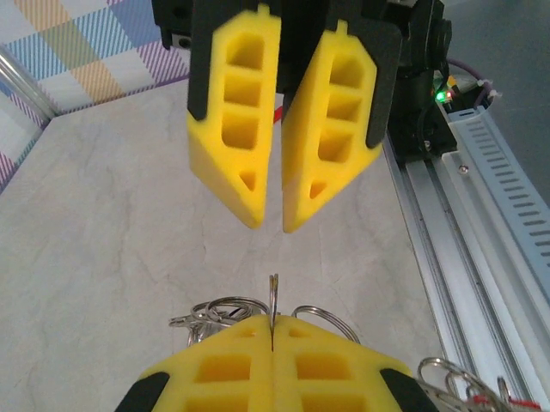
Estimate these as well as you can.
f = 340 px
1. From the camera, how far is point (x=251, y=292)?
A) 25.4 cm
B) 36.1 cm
B
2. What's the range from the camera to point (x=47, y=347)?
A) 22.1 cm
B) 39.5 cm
B
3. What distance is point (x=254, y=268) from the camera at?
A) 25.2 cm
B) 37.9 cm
B
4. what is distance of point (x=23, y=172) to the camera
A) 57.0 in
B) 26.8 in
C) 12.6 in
B
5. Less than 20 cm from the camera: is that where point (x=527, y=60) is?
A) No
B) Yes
A
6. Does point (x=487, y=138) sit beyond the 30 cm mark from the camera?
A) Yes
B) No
A
